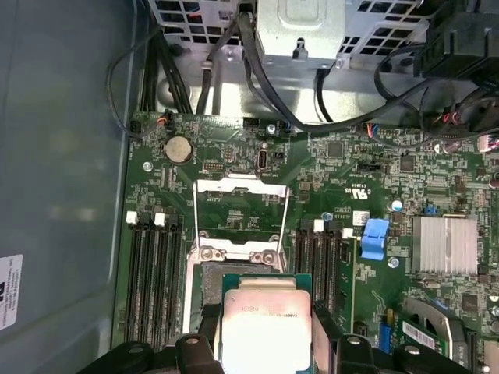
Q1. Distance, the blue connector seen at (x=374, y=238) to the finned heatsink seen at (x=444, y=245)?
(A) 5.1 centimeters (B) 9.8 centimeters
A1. A

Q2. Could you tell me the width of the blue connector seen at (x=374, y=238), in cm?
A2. 1.8 centimeters.

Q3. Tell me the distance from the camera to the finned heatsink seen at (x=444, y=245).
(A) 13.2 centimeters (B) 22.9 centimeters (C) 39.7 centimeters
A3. B

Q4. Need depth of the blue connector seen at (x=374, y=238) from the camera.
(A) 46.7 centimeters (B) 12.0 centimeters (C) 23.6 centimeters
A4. C

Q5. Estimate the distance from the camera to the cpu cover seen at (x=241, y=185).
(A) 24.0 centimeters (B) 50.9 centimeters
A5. A

